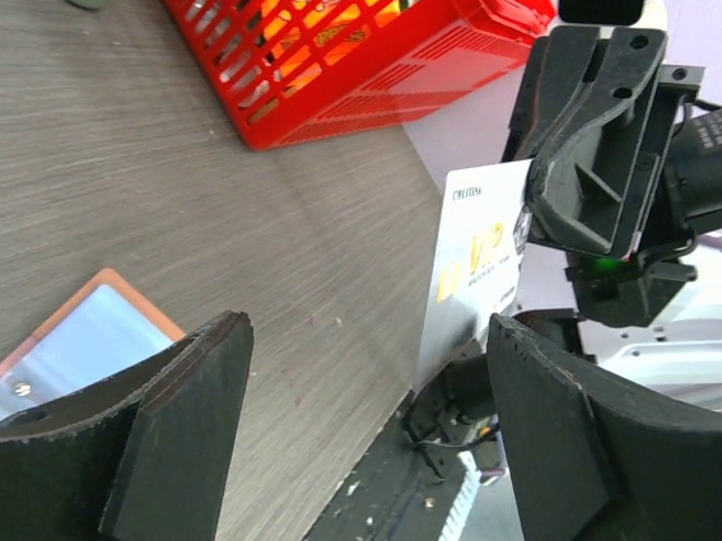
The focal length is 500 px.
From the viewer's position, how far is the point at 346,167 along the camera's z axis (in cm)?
55.9

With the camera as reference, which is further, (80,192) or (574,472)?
(80,192)

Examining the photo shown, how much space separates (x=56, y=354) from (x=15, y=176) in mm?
106

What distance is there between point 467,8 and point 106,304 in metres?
0.273

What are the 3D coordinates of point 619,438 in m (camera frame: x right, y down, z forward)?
(0.037, 0.024, 0.069)

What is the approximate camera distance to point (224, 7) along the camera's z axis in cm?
39.3

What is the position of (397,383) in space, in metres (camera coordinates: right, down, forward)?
(0.035, 0.108, 0.477)

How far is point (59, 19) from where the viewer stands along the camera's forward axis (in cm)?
34.6

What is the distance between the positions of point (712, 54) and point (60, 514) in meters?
0.708

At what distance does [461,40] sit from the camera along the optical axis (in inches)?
14.12

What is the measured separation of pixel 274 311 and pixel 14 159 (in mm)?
191

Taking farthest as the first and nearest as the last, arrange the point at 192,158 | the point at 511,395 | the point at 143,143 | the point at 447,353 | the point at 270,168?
the point at 270,168 > the point at 192,158 > the point at 143,143 > the point at 447,353 > the point at 511,395

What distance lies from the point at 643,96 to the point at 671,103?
0.024 meters

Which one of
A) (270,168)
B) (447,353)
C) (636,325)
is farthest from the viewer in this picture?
(270,168)

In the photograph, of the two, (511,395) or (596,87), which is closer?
(511,395)

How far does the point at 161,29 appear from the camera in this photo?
418mm

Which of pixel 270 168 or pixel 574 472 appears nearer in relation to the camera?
pixel 574 472

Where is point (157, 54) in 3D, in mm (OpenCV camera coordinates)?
(-164, -174, 403)

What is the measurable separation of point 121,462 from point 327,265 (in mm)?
392

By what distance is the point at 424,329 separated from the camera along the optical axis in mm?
132

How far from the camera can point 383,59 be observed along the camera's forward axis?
34.3 centimetres

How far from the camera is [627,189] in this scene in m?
0.212

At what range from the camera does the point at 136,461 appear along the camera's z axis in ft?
0.262
